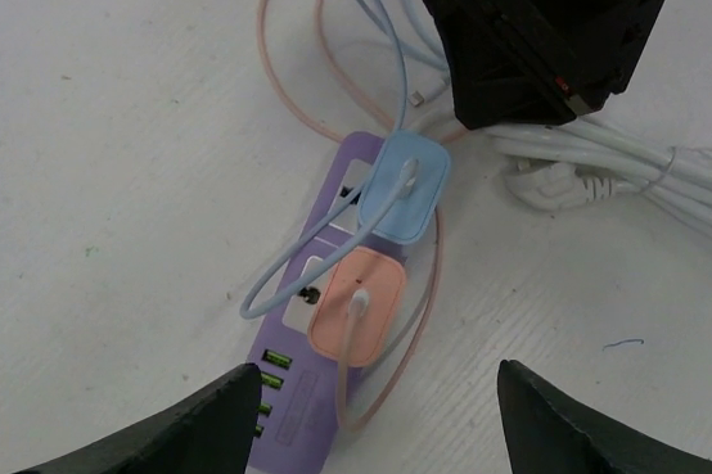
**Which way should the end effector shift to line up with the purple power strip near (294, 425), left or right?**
left

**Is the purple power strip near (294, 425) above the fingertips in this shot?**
no

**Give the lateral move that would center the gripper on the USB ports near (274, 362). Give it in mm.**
50 mm to the left

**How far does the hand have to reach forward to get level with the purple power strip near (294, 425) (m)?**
about 0.019 m

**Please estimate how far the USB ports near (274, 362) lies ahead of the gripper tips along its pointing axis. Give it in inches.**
about 1.6 in

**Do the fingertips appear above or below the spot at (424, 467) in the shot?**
above

